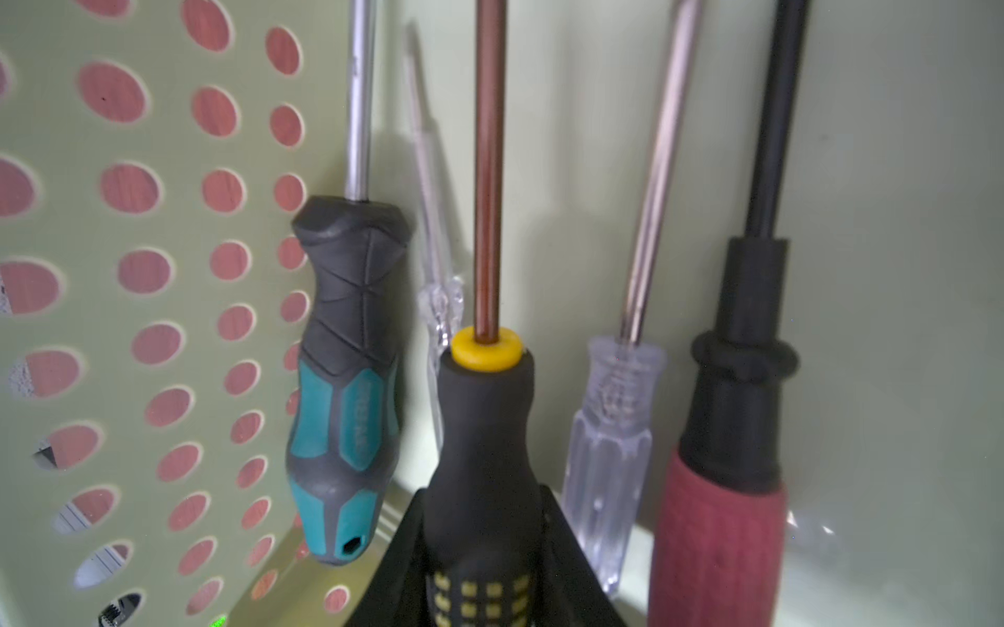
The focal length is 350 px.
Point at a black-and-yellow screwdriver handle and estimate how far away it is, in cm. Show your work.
Location: (482, 532)
Endpoints: (429, 486), (538, 486)
Size in pixels = 538 - 429 = 109 px
Real size ≈ 2.2 cm
Distance from the camera = focal length × real size / size in pixels = 350 × 2.2 / 109 = 7.1 cm
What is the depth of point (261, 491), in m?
0.108
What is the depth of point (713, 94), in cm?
6.3
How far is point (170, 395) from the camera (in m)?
0.080
